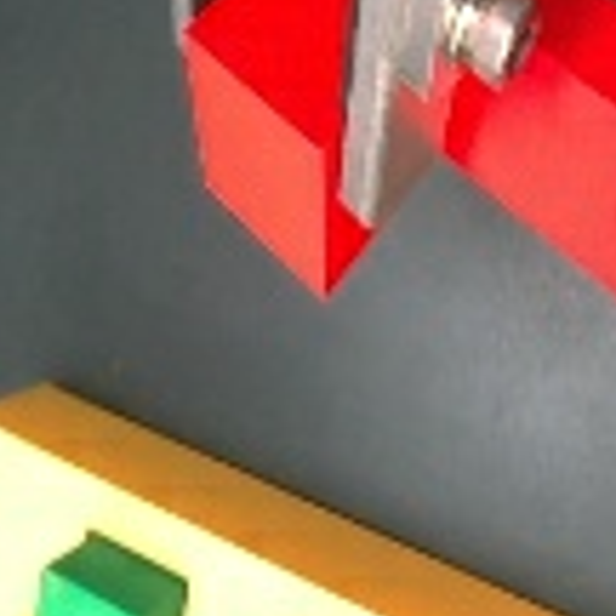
* **distance from camera to the spot at 88,453:** 12 in
* **lens-to-spot at 122,470 distance:** 12 in
* **the spot at 356,156 depth estimate:** 6 in
* **distant one of the spot at 385,430, the spot at 419,99:** The spot at 385,430
* **the spot at 413,567 camera distance:** 12 in
* **camera depth of the spot at 544,367:** 12 in
* **3D distance between the spot at 544,367 and the spot at 122,470:** 6 in
